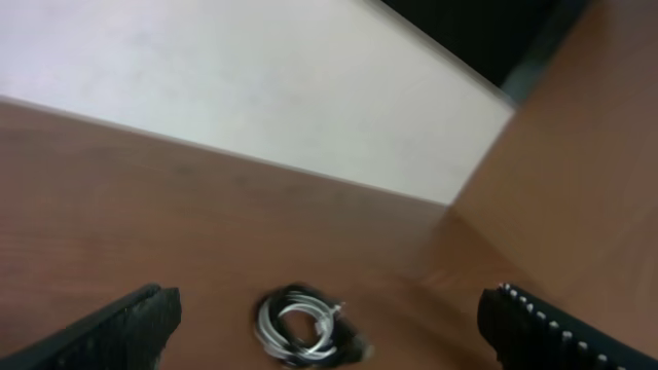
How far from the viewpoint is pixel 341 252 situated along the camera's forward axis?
537mm

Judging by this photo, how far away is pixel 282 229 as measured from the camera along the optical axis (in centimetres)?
50.7

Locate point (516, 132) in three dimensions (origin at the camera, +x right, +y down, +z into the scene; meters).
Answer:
(0.554, -0.160, 0.994)

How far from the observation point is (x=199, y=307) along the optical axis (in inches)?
12.64

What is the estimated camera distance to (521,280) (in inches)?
33.43

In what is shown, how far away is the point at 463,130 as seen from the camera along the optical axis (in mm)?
940

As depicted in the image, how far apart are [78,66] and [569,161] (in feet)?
3.502

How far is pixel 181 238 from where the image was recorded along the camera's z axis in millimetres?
386

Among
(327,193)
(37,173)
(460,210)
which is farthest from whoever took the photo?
(460,210)

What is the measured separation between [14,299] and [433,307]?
502 mm

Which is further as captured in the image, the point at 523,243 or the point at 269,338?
the point at 523,243

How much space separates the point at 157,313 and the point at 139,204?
1.220 feet

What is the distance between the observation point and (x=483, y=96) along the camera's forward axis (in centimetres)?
90.4

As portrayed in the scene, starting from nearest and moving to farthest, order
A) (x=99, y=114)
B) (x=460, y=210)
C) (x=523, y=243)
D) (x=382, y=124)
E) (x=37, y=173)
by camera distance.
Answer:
(x=37, y=173), (x=99, y=114), (x=382, y=124), (x=523, y=243), (x=460, y=210)

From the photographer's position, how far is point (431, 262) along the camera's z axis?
0.675 m

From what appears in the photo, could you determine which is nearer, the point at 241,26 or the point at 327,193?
the point at 241,26

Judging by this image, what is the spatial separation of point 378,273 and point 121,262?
36.0 centimetres

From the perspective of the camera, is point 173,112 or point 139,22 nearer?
point 139,22

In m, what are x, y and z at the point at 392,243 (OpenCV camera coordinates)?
(0.120, 0.114, 0.660)

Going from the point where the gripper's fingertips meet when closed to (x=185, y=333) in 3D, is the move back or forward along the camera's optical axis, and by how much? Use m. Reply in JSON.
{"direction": "forward", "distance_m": 0.197}

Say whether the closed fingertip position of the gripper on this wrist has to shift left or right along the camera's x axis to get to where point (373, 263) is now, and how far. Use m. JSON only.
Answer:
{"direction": "right", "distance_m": 0.071}

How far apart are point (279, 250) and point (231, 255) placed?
2.91 inches

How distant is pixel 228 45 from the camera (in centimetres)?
54.8

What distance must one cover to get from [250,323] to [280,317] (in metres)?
0.030

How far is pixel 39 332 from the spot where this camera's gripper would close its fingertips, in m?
0.264

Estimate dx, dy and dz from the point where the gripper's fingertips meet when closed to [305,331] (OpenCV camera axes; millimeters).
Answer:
(-27, 126, 268)

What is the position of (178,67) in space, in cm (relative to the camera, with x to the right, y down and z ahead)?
(-24.5, -18.9, 53.1)
